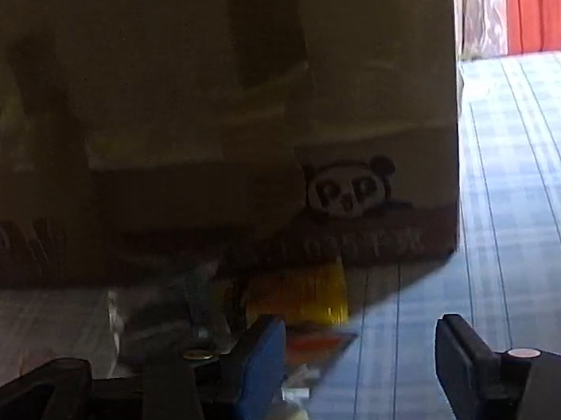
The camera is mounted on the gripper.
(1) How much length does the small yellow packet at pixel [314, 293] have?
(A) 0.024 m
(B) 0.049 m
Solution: (B) 0.049 m
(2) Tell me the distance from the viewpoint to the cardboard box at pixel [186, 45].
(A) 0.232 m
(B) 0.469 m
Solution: (A) 0.232 m
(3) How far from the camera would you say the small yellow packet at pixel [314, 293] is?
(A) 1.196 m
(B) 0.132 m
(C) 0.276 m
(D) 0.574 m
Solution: (C) 0.276 m
